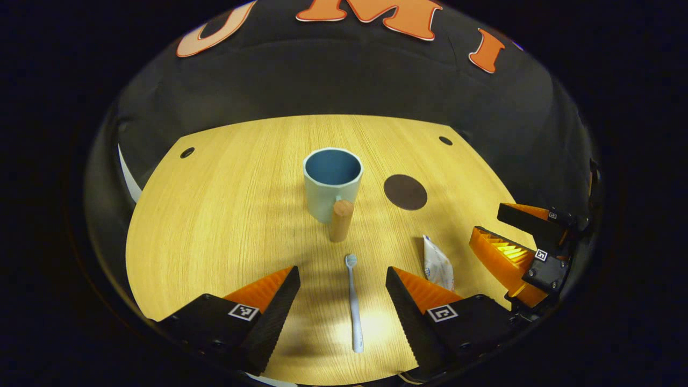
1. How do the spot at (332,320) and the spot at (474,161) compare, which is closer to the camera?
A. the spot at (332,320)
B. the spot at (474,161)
A
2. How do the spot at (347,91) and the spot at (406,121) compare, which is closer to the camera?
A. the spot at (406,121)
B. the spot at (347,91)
B
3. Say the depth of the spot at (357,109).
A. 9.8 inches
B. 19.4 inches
B
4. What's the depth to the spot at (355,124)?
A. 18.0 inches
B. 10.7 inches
A
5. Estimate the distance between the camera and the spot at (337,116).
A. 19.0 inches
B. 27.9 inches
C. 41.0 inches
A
